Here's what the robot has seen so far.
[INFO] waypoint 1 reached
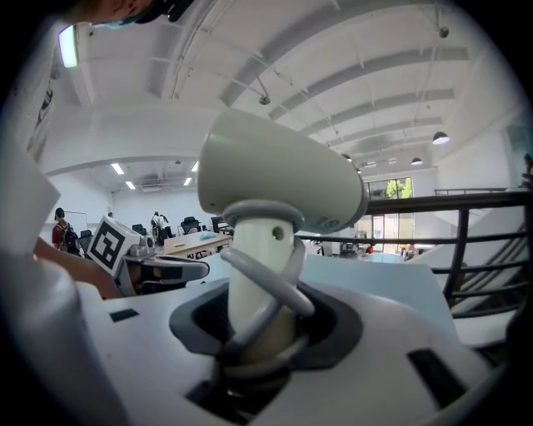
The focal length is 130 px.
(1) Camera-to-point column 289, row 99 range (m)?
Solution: 2.65 m
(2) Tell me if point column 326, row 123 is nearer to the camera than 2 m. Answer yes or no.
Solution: No
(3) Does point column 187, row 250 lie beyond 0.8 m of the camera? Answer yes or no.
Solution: Yes
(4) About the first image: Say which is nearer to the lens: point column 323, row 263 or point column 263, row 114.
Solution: Point column 323, row 263
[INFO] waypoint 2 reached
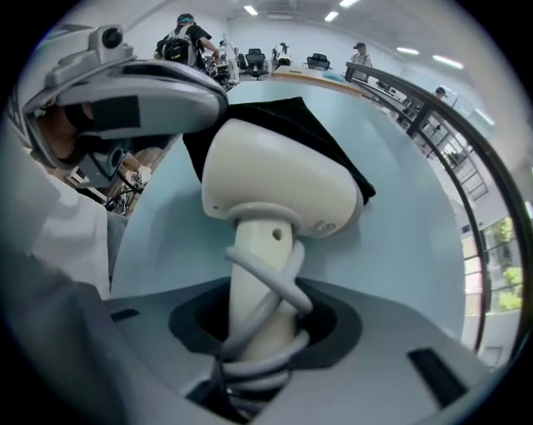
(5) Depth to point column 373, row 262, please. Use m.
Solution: 0.13 m
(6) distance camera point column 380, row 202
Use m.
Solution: 0.17 m
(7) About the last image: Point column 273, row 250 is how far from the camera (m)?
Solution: 0.08 m
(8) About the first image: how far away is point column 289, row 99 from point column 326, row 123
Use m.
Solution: 1.63 m
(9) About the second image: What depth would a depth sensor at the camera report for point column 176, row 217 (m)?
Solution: 0.15 m
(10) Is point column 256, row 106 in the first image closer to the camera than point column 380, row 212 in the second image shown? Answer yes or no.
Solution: No
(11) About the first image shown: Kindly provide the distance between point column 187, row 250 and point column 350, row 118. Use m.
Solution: 5.18 m
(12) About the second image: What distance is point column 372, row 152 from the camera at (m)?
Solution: 0.23 m
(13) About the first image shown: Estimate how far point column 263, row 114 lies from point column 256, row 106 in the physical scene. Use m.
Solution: 0.40 m
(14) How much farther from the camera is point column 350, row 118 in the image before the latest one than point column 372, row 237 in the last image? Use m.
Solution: 2.80 m
